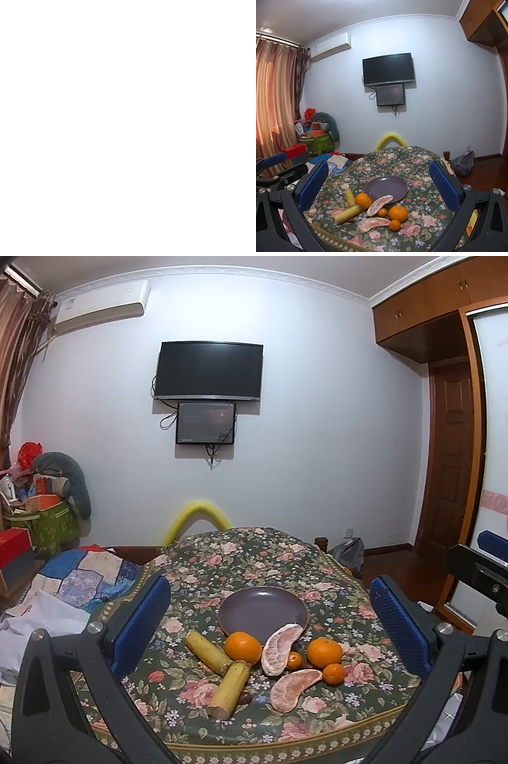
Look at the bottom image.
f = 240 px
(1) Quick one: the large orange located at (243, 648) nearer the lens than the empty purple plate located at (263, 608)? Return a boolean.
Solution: True
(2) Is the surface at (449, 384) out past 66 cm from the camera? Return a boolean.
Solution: True
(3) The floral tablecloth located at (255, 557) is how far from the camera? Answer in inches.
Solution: It's about 32.7 in away.
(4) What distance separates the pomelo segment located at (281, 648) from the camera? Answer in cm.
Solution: Depth: 36.3 cm.
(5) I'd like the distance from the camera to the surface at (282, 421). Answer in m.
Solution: That's 1.666 m.
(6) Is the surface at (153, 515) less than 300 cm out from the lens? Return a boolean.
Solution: True
